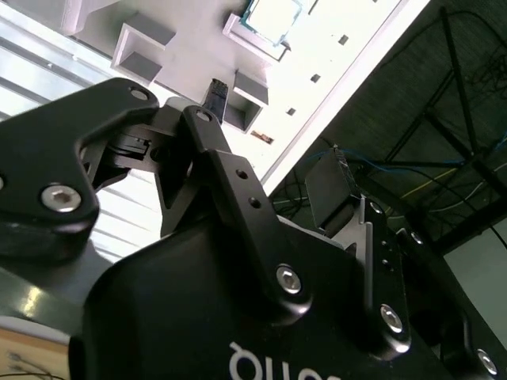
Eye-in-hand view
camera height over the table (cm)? The lens's height over the table is 29 cm.
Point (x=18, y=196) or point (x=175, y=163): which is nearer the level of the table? Of point (x=18, y=196) and point (x=175, y=163), point (x=175, y=163) is lower.
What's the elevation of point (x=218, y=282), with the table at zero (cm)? Measured up from the table, point (x=218, y=282) is at 25 cm.
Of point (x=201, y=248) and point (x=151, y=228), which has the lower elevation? Of point (x=201, y=248) and point (x=151, y=228), point (x=151, y=228) is lower.
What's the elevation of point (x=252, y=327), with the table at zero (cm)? Point (x=252, y=327) is 26 cm above the table.
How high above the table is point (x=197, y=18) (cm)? Point (x=197, y=18) is 0 cm above the table.
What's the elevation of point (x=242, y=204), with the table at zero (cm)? Relative to the table, the height of point (x=242, y=204) is 23 cm.
